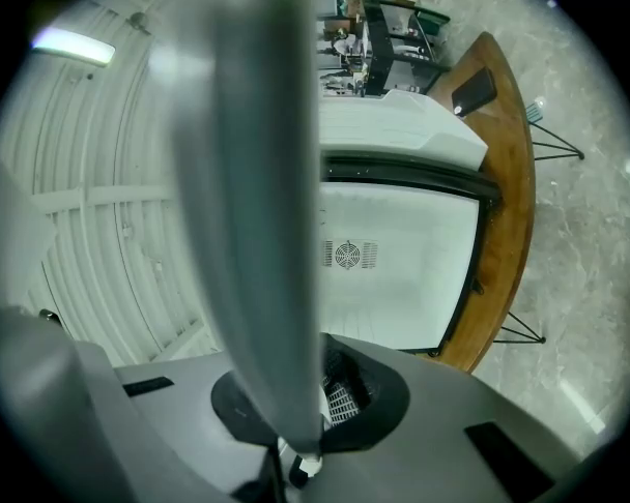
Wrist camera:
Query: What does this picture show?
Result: It is a fisheye view from a gripper-mounted camera of an open appliance with a white interior, sitting on a wooden table.
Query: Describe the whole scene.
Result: A wide-angle camera looks past grey gripper parts at a white-lined, box-like appliance on a wooden table with thin black legs. A blurry grey-green vertical piece blocks the middle of the view. Pale ribbed panels and a bright light are on the left, and a grey marbled floor is on the right.
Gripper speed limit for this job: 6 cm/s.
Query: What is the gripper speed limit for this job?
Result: The gripper speed limit is 6 cm/s.
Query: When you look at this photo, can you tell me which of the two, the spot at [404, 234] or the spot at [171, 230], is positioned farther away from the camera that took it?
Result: The spot at [171, 230]
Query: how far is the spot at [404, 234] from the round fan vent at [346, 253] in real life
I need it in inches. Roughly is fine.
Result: 8 in
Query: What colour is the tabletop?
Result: The tabletop is brown.
